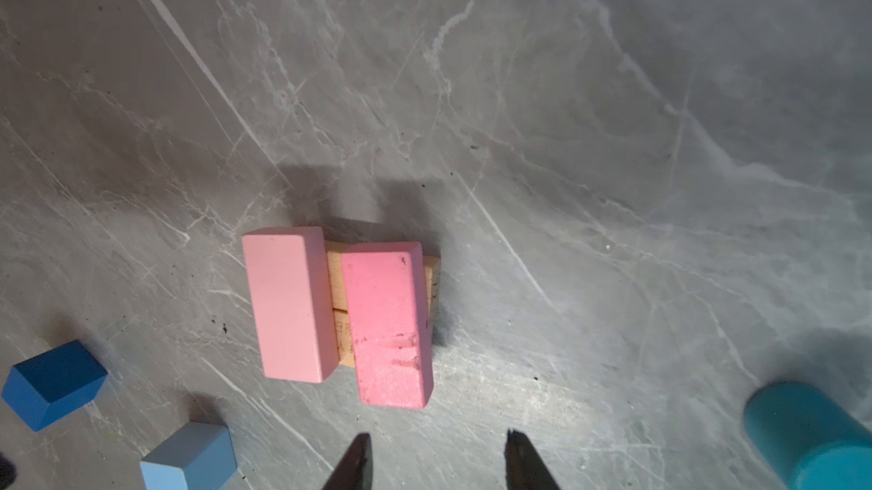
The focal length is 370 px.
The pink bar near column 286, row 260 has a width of 0.032 meters.
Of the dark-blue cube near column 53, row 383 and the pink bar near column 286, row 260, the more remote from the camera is the dark-blue cube.
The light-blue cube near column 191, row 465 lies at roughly 0.193 meters from the camera.
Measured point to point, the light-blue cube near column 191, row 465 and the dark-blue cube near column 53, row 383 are 0.100 meters apart.
